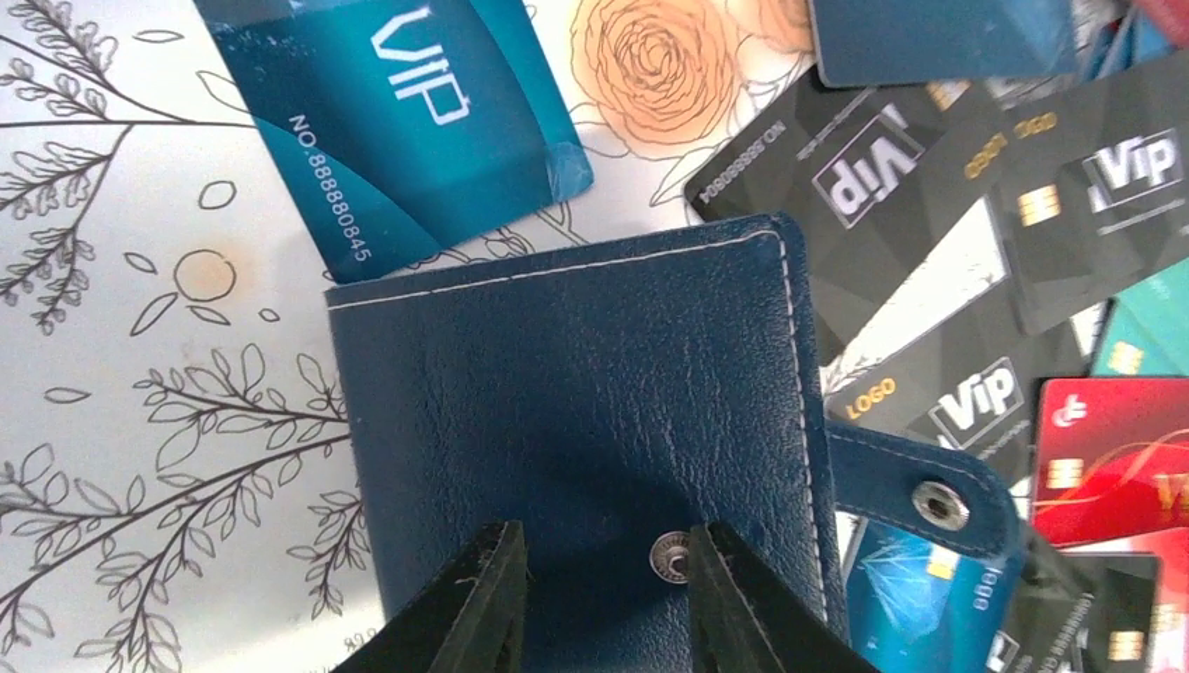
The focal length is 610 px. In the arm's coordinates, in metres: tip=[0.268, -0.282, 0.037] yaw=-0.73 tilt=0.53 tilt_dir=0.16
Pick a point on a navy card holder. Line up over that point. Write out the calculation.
Navy card holder: pixel (583, 391)
Spot straight below the gripper: (605, 550)
Offset right in the image ~ -0.003 m
Offset up in the image ~ 0.026 m
Image right, in the arm's axes = (cos(yaw), sin(yaw)) = (cos(-0.73), sin(-0.73)) = (0.745, -0.667)
Image up, in the arm's axes = (-sin(yaw), cos(yaw)) = (0.667, 0.745)
Move = offset right * image right + offset up * image up = -0.003 * (0.745, -0.667) + 0.026 * (0.667, 0.745) = (0.015, 0.021) m
Goal = tip + move = (0.268, -0.282) + (0.015, 0.021) = (0.283, -0.261) m
Length of the move = sqrt(0.015**2 + 0.021**2) = 0.026 m
Lined up to begin with (within 0.02 m)? 0.026 >= 0.02, so no
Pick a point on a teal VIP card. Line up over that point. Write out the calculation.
Teal VIP card: pixel (403, 97)
Spot straight below the gripper: (605, 550)
Offset right in the image ~ -0.028 m
Offset up in the image ~ 0.078 m
Image right, in the arm's axes = (cos(yaw), sin(yaw)) = (cos(-0.73), sin(-0.73)) = (0.745, -0.667)
Image up, in the arm's axes = (-sin(yaw), cos(yaw)) = (0.667, 0.745)
Move = offset right * image right + offset up * image up = -0.028 * (0.745, -0.667) + 0.078 * (0.667, 0.745) = (0.031, 0.077) m
Goal = tip + move = (0.268, -0.282) + (0.031, 0.077) = (0.299, -0.205) m
Length of the move = sqrt(0.031**2 + 0.077**2) = 0.083 m
Lined up to begin with (within 0.02 m)? 0.083 >= 0.02, so no
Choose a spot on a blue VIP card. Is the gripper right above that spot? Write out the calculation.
Blue VIP card: pixel (927, 596)
Spot straight below the gripper: (605, 550)
Offset right in the image ~ 0.097 m
Offset up in the image ~ -0.037 m
Image right, in the arm's axes = (cos(yaw), sin(yaw)) = (cos(-0.73), sin(-0.73)) = (0.745, -0.667)
Image up, in the arm's axes = (-sin(yaw), cos(yaw)) = (0.667, 0.745)
Move = offset right * image right + offset up * image up = 0.097 * (0.745, -0.667) + (-0.037) * (0.667, 0.745) = (0.048, -0.092) m
Goal = tip + move = (0.268, -0.282) + (0.048, -0.092) = (0.316, -0.374) m
Length of the move = sqrt(0.048**2 + (-0.092)**2) = 0.104 m
Lined up (within 0.02 m)? 0.104 >= 0.02, so no
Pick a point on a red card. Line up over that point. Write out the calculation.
Red card: pixel (1112, 421)
Spot straight below the gripper: (605, 550)
Offset right in the image ~ 0.165 m
Offset up in the image ~ 0.004 m
Image right, in the arm's axes = (cos(yaw), sin(yaw)) = (cos(-0.73), sin(-0.73)) = (0.745, -0.667)
Image up, in the arm's axes = (-sin(yaw), cos(yaw)) = (0.667, 0.745)
Move = offset right * image right + offset up * image up = 0.165 * (0.745, -0.667) + 0.004 * (0.667, 0.745) = (0.126, -0.107) m
Goal = tip + move = (0.268, -0.282) + (0.126, -0.107) = (0.394, -0.389) m
Length of the move = sqrt(0.126**2 + (-0.107)**2) = 0.165 m
Lined up to begin with (within 0.02 m)? 0.165 >= 0.02, so no
